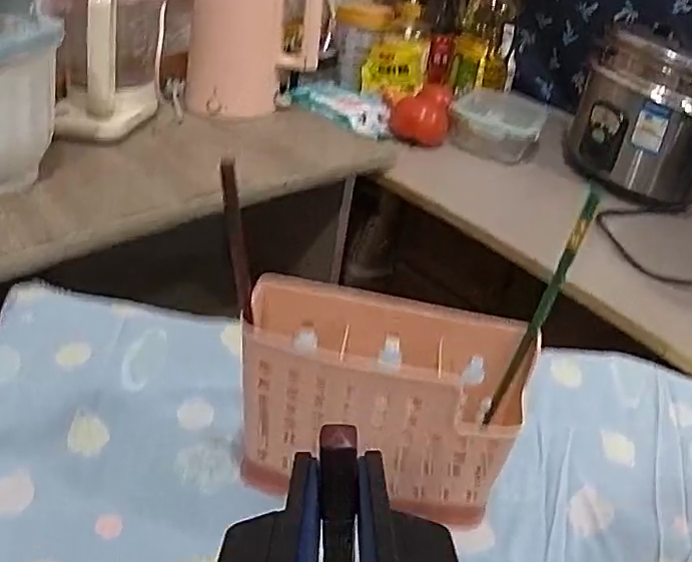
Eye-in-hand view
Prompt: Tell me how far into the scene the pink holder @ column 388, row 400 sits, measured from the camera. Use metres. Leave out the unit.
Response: 0.362

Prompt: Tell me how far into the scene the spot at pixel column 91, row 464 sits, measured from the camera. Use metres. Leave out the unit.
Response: 0.419

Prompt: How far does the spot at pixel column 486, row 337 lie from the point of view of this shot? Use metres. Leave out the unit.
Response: 0.401

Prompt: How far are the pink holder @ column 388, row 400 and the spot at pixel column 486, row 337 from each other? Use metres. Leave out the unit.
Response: 0.085

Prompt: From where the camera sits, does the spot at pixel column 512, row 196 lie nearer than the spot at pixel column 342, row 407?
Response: No.

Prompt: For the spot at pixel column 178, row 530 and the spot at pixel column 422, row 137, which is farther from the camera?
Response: spot at pixel column 422, row 137

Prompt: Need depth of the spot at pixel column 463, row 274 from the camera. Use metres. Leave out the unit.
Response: 0.968

